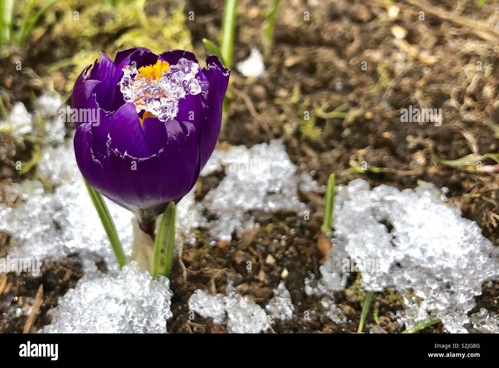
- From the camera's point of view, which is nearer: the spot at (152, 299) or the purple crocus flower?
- Weighing the spot at (152, 299) against the purple crocus flower for camera distance, the nearer is the purple crocus flower.
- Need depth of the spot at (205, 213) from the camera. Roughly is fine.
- The spot at (205, 213) has a depth from the camera of 25 cm.
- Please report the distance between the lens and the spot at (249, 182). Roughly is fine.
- Relative to the camera, the spot at (249, 182) sits at a depth of 26 cm.
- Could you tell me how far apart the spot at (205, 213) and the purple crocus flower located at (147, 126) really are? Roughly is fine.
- The spot at (205, 213) and the purple crocus flower located at (147, 126) are 8 cm apart.
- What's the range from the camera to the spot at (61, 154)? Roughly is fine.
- From the lens, the spot at (61, 154) is about 26 cm away.
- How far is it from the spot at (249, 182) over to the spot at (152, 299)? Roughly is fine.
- The distance separating the spot at (249, 182) and the spot at (152, 299) is roughly 6 cm.
